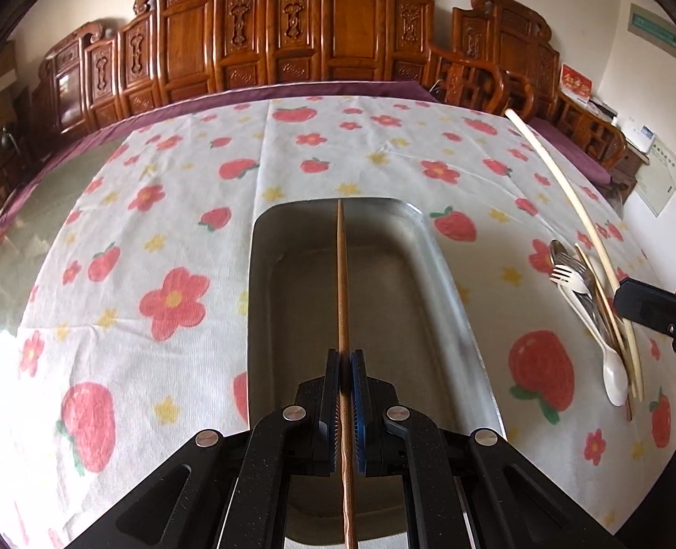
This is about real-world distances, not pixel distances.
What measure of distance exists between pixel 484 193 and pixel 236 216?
299mm

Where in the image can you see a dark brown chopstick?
(343, 288)

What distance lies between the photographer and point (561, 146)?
2.487ft

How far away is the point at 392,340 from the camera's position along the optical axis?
195 millimetres

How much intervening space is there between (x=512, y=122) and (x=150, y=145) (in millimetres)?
826

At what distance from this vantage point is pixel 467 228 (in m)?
0.28

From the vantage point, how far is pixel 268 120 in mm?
423

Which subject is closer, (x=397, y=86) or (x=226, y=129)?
(x=226, y=129)

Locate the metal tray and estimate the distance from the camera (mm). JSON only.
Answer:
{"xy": [456, 306], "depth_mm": 156}

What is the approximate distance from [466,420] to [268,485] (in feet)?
0.46

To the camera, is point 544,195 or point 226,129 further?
point 226,129

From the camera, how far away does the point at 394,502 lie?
0.13 meters

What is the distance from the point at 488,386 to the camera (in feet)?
0.40

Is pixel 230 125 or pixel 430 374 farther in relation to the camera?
pixel 230 125

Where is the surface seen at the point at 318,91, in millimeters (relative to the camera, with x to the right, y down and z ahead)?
(-72, -648, 846)

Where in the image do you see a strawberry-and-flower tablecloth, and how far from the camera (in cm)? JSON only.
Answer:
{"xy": [163, 233], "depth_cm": 25.6}

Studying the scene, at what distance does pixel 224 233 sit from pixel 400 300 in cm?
17.4

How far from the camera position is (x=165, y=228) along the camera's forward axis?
26.0cm

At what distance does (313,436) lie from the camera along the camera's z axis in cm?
7.2

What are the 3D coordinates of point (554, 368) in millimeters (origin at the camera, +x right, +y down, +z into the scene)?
(187, 79, 180)
